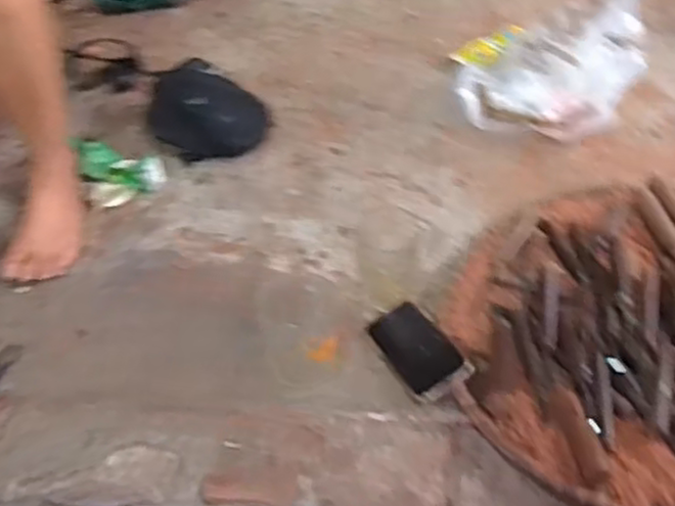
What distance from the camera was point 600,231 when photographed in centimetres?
93.7

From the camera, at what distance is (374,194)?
105.6 centimetres

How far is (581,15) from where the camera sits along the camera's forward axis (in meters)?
1.142

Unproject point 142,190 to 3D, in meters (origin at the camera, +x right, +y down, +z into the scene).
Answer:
(-0.278, -0.091, 1.083)

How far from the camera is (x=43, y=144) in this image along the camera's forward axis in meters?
0.990

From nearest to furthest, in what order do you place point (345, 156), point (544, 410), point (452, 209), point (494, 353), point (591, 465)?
point (591, 465) → point (544, 410) → point (494, 353) → point (452, 209) → point (345, 156)

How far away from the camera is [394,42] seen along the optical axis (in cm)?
132.7

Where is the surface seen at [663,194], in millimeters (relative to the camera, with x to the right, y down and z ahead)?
(453, -81, 983)

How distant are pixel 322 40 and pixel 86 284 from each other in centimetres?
63.9

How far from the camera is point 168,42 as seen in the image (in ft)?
4.491

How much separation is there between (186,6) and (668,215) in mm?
980

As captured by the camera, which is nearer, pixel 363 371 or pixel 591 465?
pixel 591 465

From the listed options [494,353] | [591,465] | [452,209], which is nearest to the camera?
[591,465]

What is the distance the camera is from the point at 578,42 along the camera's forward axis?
1149 mm

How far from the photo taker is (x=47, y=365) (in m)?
0.865

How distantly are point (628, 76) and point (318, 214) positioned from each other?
21.75 inches

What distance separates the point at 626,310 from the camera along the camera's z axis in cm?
82.6

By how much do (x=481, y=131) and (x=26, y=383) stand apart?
2.324ft

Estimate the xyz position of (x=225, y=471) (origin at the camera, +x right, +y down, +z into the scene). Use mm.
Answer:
(-112, 222, 772)

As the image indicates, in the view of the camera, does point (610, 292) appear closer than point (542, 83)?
Yes

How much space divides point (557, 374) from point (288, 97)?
66.0 centimetres

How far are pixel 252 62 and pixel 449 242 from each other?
54.8 centimetres
